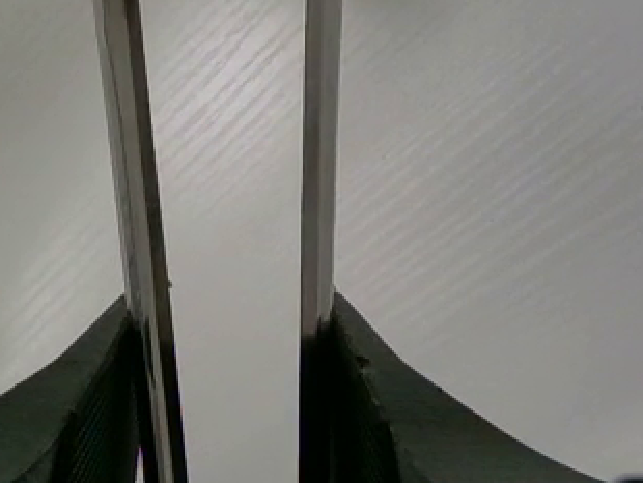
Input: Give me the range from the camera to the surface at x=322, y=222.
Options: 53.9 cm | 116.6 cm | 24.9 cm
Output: 24.9 cm
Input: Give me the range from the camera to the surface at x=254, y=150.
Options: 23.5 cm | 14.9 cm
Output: 23.5 cm
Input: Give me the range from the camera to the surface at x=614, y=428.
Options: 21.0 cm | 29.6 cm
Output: 29.6 cm
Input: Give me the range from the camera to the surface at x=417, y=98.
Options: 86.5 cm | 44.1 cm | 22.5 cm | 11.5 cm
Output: 22.5 cm
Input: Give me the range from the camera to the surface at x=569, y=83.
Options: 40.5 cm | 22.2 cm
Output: 22.2 cm
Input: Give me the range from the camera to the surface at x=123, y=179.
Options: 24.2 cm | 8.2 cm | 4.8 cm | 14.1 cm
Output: 24.2 cm
